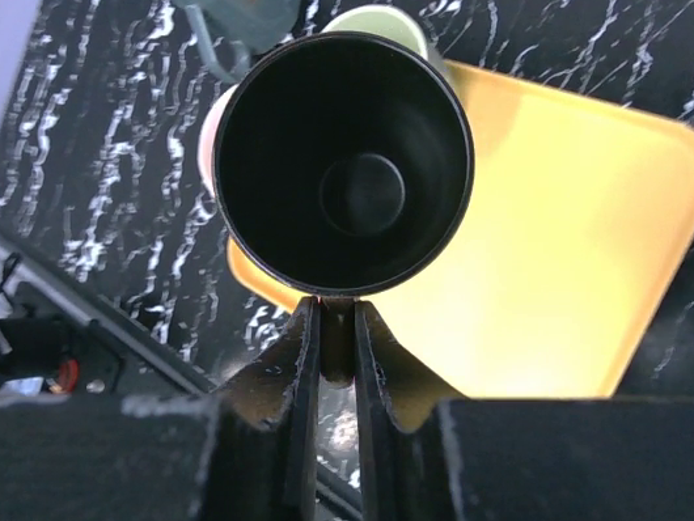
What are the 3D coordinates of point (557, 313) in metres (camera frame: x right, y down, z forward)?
(0.134, 0.034, 0.328)

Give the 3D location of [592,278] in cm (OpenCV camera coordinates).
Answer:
(15.3, 1.1, 31.9)

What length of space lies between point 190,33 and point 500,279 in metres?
0.386

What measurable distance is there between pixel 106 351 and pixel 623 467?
553 mm

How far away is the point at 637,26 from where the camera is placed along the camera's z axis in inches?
12.52

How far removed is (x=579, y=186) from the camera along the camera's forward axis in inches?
12.83

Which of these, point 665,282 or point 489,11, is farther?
point 489,11

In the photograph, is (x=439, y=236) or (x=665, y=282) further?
(x=665, y=282)

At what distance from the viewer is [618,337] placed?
1.019ft

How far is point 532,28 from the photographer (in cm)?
34.8

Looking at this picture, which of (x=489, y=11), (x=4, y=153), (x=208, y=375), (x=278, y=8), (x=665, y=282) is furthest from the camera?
(x=4, y=153)

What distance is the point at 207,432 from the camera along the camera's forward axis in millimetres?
39

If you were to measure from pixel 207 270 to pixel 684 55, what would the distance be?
394 millimetres

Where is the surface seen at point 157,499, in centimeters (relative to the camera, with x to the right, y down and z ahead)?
(-1.2, 1.5, 3.1)

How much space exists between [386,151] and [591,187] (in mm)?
215

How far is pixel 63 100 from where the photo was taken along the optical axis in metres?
0.590

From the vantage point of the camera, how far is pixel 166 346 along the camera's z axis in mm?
487

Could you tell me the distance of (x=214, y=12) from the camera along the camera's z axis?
39.2cm

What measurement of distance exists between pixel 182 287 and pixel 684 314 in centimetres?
39.6

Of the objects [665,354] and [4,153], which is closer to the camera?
[665,354]

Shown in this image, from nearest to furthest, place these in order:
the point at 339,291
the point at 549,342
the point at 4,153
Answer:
the point at 339,291 < the point at 549,342 < the point at 4,153

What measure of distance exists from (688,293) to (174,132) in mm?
446

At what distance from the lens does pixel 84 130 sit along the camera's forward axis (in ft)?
1.864
